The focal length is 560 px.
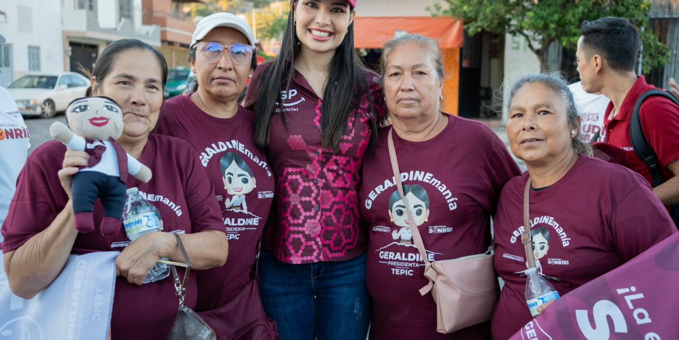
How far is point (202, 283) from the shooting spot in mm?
2645

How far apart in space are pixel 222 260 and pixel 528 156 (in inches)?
55.7

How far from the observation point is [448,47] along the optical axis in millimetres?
14828

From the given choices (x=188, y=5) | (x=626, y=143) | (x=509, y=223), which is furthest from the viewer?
(x=188, y=5)

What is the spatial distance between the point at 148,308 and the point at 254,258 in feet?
2.36

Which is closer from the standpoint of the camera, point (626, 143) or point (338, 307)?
point (338, 307)

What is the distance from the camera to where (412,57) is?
2.84 meters

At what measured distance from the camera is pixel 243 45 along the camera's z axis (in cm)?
283

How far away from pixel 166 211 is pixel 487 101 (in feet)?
51.1

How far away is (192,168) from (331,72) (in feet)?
3.33

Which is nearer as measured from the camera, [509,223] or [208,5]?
[509,223]

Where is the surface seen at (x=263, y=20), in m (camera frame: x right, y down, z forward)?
(-5.85, -11.43, 42.91)

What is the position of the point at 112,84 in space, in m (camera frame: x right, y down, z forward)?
(-0.93, -0.35, 2.28)

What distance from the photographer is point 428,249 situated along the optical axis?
8.93 ft

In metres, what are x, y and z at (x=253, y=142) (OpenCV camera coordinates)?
(-0.44, -0.14, 2.84)

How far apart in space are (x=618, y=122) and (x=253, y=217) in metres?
2.43

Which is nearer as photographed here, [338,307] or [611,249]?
[611,249]

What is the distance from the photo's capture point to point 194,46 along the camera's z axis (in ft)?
9.35

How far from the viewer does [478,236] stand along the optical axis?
2.81m

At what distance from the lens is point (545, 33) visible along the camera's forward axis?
11867mm

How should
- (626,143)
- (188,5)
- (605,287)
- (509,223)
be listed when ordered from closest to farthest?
(605,287) → (509,223) → (626,143) → (188,5)

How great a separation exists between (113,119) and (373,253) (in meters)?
1.42

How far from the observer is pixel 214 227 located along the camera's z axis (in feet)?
7.69
